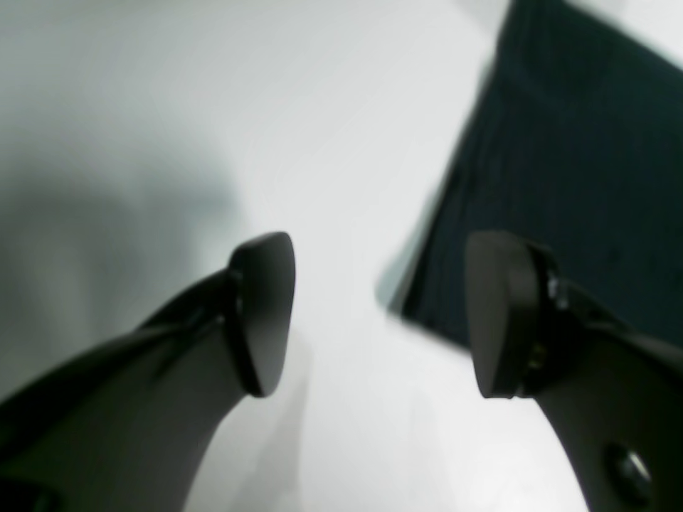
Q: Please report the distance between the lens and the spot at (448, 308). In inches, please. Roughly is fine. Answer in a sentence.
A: The estimated depth of the spot at (448, 308) from the camera is 9 in.
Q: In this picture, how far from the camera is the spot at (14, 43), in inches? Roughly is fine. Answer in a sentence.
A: The camera is separated from the spot at (14, 43) by 10 in.
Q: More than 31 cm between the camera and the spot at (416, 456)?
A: Nope.
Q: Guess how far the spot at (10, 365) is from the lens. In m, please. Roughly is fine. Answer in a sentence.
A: Seen from the camera, the spot at (10, 365) lies at a depth of 0.19 m.
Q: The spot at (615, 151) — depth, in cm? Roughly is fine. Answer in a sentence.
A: From the lens, the spot at (615, 151) is about 27 cm away.
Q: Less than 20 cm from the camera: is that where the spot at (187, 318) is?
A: Yep.
